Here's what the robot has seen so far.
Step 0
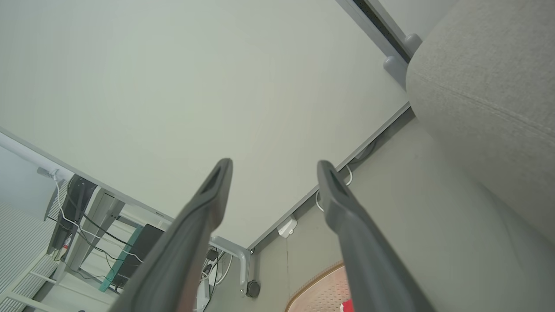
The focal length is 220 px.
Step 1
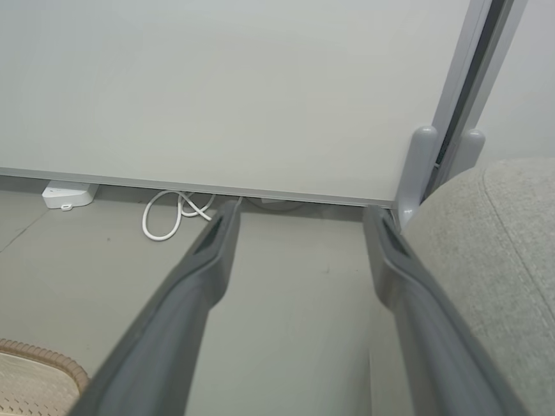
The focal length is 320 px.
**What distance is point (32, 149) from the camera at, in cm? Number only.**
64.6

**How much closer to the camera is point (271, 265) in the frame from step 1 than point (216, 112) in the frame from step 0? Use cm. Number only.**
10.0

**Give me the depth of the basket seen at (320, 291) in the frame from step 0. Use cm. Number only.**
52.4

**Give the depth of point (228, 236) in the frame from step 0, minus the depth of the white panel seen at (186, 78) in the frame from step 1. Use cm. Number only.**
47.6

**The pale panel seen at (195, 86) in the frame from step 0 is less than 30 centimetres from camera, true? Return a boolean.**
False

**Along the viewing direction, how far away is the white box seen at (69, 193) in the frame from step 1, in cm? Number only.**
70.2

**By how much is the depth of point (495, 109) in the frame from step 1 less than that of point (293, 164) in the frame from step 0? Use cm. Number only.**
33.8

